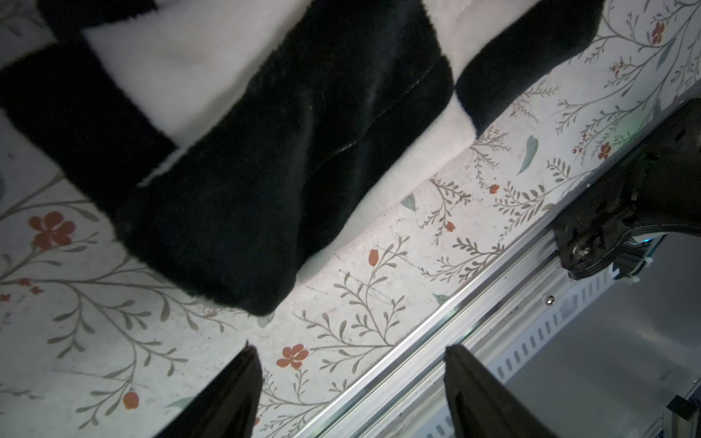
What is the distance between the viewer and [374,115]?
12.8 cm

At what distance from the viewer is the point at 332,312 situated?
0.16 metres

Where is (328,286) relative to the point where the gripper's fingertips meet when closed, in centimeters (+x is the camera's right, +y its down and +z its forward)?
(-1.3, -1.0, 5.7)

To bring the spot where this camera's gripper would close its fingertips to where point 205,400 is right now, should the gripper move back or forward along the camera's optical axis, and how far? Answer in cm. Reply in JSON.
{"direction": "back", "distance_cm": 2.8}

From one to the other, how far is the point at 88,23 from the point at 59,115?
0.03 metres

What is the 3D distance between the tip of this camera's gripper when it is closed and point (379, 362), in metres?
0.10

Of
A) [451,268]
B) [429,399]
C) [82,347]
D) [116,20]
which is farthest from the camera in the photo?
[429,399]

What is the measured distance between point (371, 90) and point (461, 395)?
0.12m

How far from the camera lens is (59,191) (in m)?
0.10

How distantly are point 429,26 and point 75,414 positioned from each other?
258mm

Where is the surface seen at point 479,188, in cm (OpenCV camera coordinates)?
(9.3, -1.9, 17.4)

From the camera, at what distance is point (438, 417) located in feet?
0.71

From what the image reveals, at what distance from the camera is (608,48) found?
7.14 inches

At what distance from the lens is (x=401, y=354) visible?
0.611ft

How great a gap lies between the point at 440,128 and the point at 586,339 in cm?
29.4

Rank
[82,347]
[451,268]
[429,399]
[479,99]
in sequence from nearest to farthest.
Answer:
1. [82,347]
2. [479,99]
3. [451,268]
4. [429,399]

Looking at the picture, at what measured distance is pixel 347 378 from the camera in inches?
6.87

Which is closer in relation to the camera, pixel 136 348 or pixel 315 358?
pixel 136 348

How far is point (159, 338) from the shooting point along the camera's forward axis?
12.8 centimetres

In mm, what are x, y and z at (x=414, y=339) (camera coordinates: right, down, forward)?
(50, 87, 188)

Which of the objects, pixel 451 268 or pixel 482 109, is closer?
pixel 482 109

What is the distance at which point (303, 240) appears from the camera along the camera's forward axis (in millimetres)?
138

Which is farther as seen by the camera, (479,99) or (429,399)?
(429,399)

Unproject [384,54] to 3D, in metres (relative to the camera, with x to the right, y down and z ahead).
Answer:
(0.017, -0.073, 0.117)

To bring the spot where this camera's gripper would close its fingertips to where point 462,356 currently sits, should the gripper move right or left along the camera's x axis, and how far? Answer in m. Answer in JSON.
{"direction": "right", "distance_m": 0.038}

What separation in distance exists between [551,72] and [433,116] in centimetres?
10.3

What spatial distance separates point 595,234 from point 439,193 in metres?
0.16
